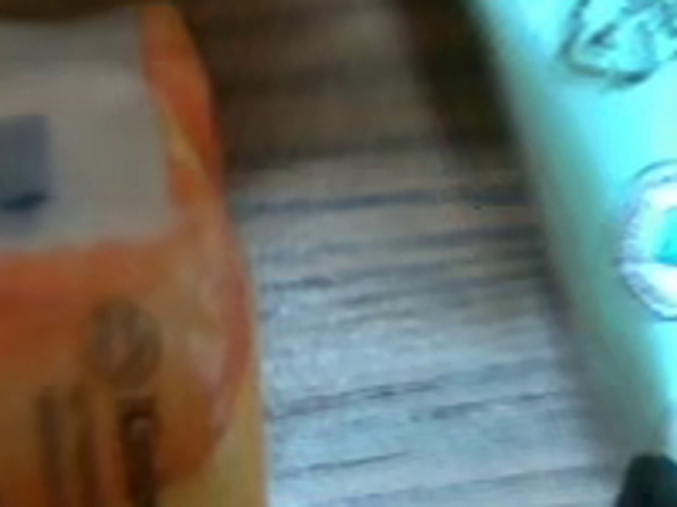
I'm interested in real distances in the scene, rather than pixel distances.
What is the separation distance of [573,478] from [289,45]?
58 mm

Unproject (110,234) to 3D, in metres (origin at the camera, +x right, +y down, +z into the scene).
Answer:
(-0.014, -0.001, 0.066)

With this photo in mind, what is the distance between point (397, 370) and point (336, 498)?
0.056 ft

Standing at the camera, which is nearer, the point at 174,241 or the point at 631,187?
the point at 174,241

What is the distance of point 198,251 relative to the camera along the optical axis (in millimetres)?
67

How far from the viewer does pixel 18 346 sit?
6.3 cm

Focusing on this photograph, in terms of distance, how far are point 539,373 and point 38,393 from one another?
0.067m

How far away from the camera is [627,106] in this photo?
0.085 meters

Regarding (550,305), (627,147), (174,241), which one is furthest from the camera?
(550,305)

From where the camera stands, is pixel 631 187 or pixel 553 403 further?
pixel 553 403

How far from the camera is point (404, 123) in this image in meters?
0.106

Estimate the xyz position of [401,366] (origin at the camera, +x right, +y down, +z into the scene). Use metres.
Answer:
(0.006, 0.011, 0.117)

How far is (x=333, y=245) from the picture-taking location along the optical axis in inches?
4.34

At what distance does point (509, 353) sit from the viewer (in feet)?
0.388

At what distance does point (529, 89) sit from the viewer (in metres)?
0.085

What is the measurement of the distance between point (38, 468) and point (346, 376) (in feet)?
0.178

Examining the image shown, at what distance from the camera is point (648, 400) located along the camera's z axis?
9.7 cm

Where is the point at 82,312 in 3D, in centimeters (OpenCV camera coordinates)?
(-1.5, 0.3, 6.4)

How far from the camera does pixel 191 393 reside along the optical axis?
0.222ft

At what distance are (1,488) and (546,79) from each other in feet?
0.159

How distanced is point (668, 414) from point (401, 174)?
0.105 feet

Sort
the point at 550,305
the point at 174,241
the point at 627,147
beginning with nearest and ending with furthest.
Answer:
the point at 174,241 < the point at 627,147 < the point at 550,305
